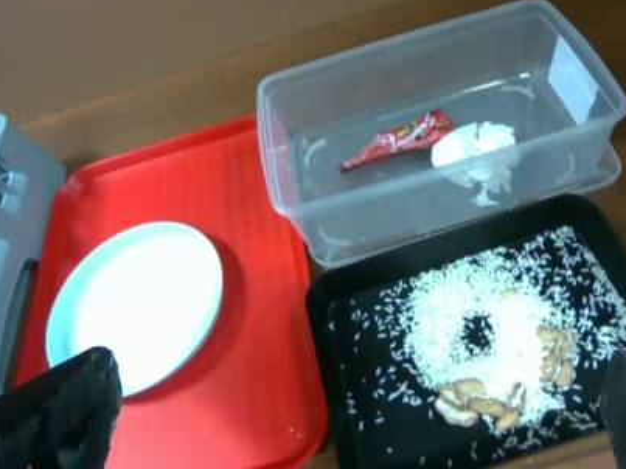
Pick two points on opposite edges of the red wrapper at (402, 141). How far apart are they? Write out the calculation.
Actual size: about 13.3 cm
Edges: (338, 169), (450, 121)
Apparent size = sqrt((450 - 338)^2 + (169 - 121)^2) = 122 px
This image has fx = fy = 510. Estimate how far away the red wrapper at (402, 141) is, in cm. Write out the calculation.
Depth = focal length * actual size / apparent size = 510 * 13.3 / 122 = 55.6 cm
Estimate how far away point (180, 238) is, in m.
0.54
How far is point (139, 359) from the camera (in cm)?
47.6
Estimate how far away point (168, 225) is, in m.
0.55
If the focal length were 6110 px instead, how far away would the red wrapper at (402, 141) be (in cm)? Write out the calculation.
Depth = focal length * actual size / apparent size = 6110 * 13.3 / 122 = 666.1 cm
